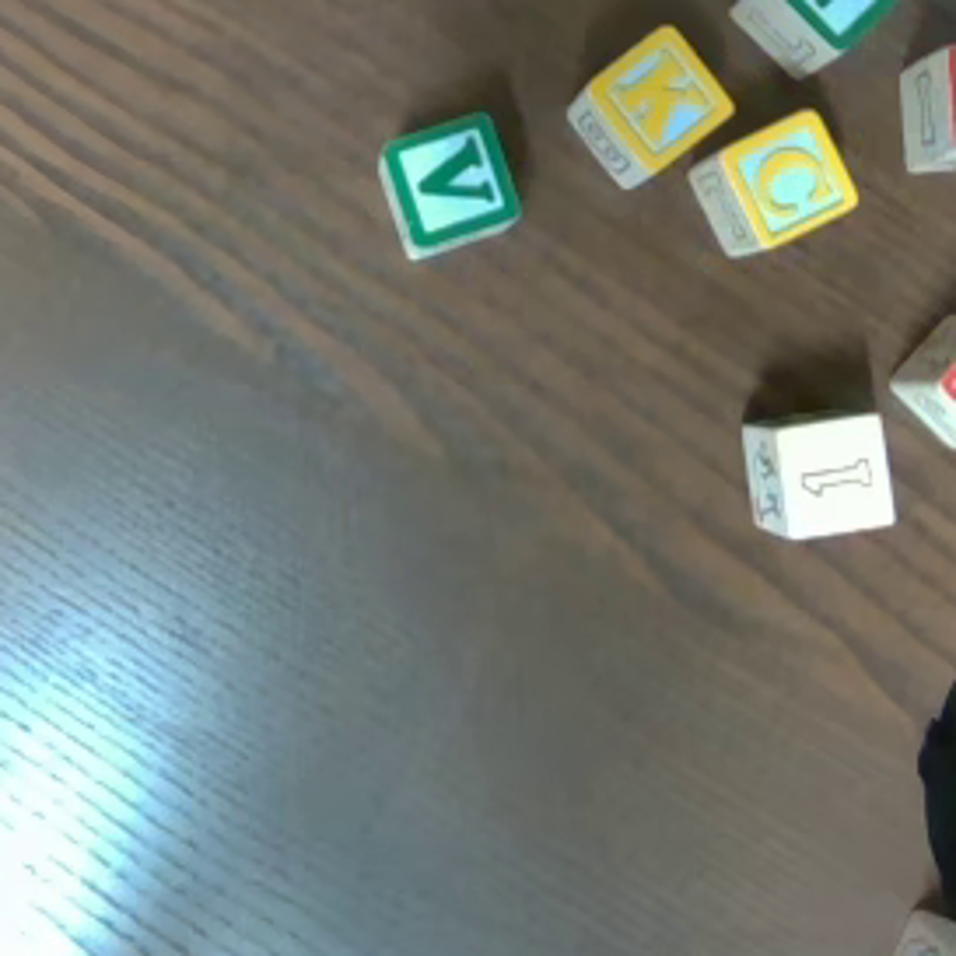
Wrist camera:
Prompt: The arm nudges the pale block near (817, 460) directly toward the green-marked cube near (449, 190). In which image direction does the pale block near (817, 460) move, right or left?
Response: left

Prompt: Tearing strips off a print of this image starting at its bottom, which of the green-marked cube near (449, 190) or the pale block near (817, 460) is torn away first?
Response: the pale block

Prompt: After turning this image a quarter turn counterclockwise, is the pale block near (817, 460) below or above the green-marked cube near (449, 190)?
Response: above

